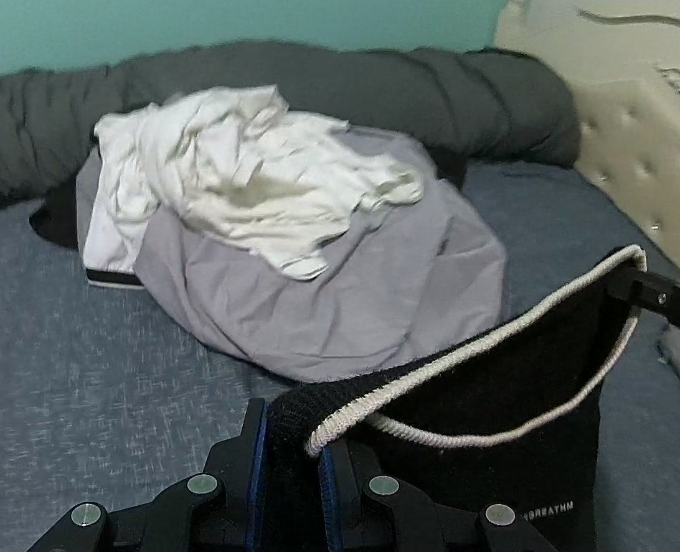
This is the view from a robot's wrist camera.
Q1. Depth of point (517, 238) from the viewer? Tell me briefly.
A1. Point (517, 238) has a depth from the camera of 654 millimeters.

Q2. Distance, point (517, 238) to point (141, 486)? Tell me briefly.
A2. Measured in 3D, the distance from point (517, 238) to point (141, 486) is 683 millimeters.

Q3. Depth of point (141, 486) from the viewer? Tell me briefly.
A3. Point (141, 486) appears at a camera distance of 265 millimeters.

